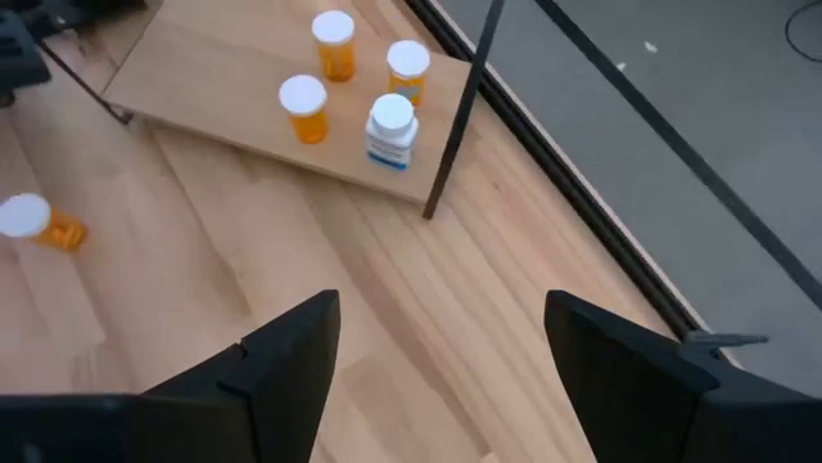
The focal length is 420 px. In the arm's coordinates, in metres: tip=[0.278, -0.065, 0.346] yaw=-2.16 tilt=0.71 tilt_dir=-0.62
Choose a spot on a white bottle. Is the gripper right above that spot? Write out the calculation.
White bottle: at (392, 127)
Going straight down, the gripper lands at: (407, 367)
Gap right in the picture ≈ -0.019 m
Gap up in the picture ≈ 0.207 m
Picture right, in the arm's axes = (cos(yaw), sin(yaw)) = (cos(-2.16), sin(-2.16)) = (-0.556, -0.831)
Picture up, in the arm's axes = (-sin(yaw), cos(yaw)) = (0.831, -0.556)
Move = gap right × picture right + gap up × picture up = -0.019 × (-0.556, -0.831) + 0.207 × (0.831, -0.556) = (0.183, -0.099) m
New position = tip + move = (0.278, -0.065) + (0.183, -0.099) = (0.461, -0.164) m
Length of the move = √(0.183² + (-0.099)²) = 0.208 m
Lined up (within 0.02 m)? 0.208 ≥ 0.02, so no
